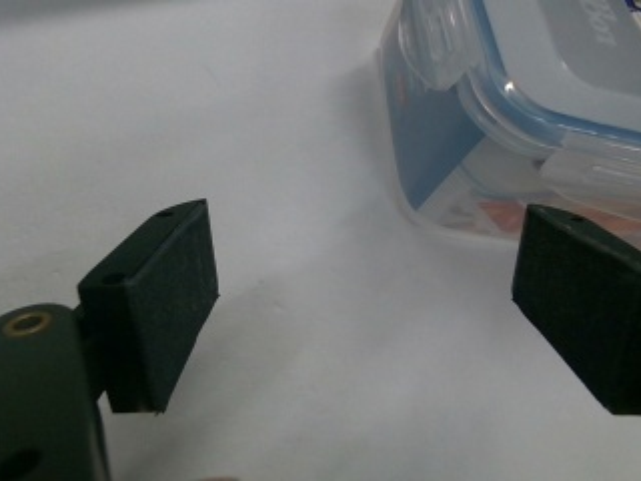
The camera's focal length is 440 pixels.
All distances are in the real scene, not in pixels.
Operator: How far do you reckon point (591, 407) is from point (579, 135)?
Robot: A straight line from point (591, 407) to point (579, 135) would be 0.102 meters long.
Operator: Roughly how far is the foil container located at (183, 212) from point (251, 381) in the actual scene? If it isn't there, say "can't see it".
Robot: can't see it
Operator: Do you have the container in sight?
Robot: Yes.
